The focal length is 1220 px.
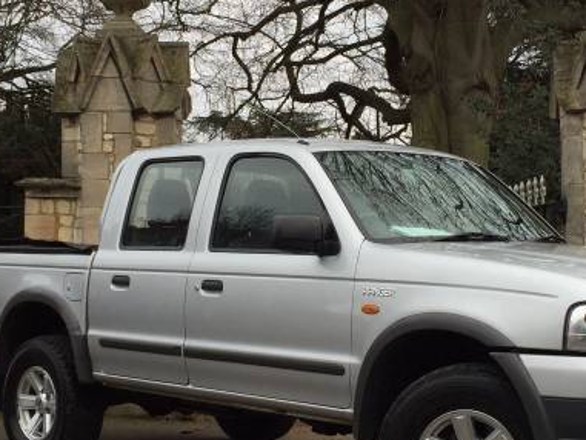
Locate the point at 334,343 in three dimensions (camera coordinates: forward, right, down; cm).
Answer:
(578, 20, 58)

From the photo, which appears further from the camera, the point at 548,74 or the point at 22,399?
the point at 548,74

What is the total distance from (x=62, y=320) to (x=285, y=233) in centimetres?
248

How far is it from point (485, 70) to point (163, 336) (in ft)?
36.6

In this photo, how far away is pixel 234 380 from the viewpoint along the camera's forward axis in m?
6.31

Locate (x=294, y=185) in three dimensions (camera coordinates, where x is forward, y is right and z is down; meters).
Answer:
(6.33, 0.01, -0.18)

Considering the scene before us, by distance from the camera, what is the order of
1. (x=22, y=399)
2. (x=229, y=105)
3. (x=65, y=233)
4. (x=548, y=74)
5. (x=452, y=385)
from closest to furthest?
(x=452, y=385)
(x=22, y=399)
(x=65, y=233)
(x=229, y=105)
(x=548, y=74)

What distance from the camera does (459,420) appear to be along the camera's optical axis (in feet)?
17.2

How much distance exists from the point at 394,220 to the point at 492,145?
1700cm

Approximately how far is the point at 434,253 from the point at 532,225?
1299 millimetres

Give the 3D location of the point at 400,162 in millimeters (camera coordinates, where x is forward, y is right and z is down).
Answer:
(6597, 582, -312)

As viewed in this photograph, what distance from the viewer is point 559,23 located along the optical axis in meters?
16.9

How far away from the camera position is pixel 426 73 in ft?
56.3

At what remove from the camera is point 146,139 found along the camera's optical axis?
11.7 meters

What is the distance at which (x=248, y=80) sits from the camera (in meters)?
19.2

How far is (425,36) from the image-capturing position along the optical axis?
17.2 m

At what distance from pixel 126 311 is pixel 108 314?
7.3 inches

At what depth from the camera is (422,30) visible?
1718cm

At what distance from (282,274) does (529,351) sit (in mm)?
1482

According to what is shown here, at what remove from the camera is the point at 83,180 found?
11.6m

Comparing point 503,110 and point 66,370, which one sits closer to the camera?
point 66,370

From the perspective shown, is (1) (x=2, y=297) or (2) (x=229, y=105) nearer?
(1) (x=2, y=297)

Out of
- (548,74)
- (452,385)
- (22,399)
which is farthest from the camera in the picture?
(548,74)
